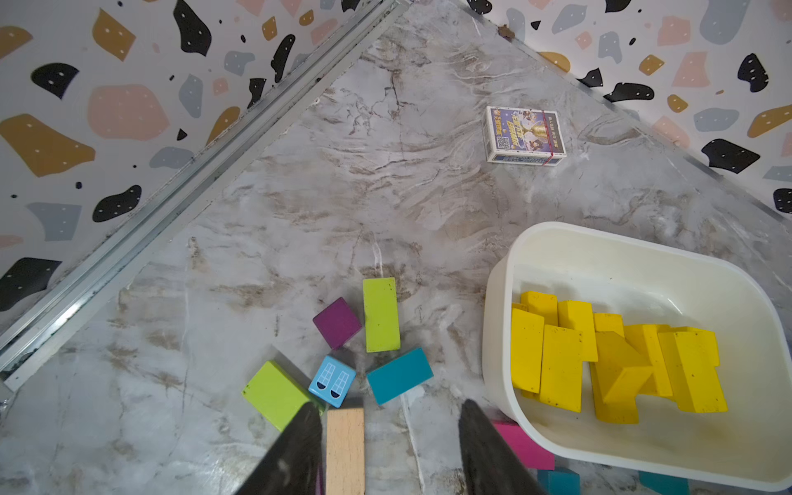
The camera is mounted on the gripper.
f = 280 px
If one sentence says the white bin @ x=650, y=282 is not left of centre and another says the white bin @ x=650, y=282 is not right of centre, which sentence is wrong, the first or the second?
the second

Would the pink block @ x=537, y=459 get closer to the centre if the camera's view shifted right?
yes

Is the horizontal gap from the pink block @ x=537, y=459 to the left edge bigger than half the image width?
yes

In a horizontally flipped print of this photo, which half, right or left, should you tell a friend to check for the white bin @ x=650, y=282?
left

